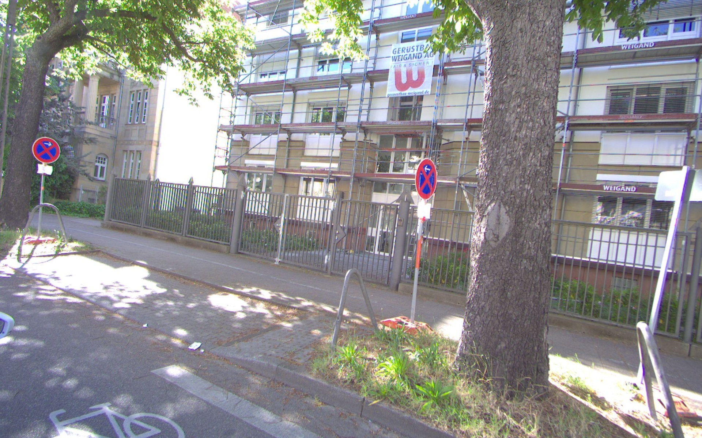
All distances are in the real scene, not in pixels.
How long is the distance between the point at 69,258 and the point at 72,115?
22889mm

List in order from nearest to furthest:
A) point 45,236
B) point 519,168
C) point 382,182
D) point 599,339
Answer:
point 519,168 → point 599,339 → point 45,236 → point 382,182

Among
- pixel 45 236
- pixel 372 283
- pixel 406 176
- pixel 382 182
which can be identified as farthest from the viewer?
pixel 382 182

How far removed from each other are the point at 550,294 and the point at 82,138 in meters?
28.0

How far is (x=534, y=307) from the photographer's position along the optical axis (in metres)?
3.16

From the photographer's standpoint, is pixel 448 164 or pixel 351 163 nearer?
pixel 448 164

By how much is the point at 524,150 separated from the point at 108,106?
3148 cm

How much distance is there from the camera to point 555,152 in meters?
3.24

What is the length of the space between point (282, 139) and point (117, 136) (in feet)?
50.4

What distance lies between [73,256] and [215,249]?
144 inches

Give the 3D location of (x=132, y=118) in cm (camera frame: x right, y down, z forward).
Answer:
(-1515, -728, 2480)

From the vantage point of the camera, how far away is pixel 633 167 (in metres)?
11.1

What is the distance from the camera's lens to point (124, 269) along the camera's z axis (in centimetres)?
781

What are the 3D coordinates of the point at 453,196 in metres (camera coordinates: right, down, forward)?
(3.86, -1.17, 13.77)

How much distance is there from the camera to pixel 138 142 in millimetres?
24297

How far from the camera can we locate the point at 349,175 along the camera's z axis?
48.7 ft

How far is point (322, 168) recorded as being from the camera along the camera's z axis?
1680 centimetres

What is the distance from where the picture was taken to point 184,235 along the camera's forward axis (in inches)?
487

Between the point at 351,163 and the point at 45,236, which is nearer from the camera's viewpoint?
the point at 45,236

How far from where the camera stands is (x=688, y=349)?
585cm

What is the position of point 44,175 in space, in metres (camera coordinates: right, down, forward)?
(-15.51, -2.57, 18.14)

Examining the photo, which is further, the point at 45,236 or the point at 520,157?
the point at 45,236

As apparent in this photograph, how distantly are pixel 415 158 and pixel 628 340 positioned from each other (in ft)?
38.6
